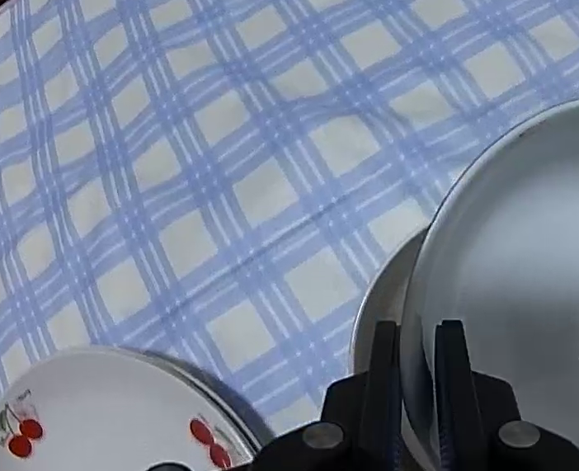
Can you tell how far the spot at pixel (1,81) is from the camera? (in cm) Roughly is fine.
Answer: about 36 centimeters
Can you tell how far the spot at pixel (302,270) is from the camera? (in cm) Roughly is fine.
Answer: about 26 centimeters
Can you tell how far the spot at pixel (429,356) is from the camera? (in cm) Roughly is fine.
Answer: about 11 centimeters
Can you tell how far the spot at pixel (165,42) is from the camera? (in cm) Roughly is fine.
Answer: about 33 centimeters
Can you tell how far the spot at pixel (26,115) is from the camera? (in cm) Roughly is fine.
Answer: about 34 centimeters
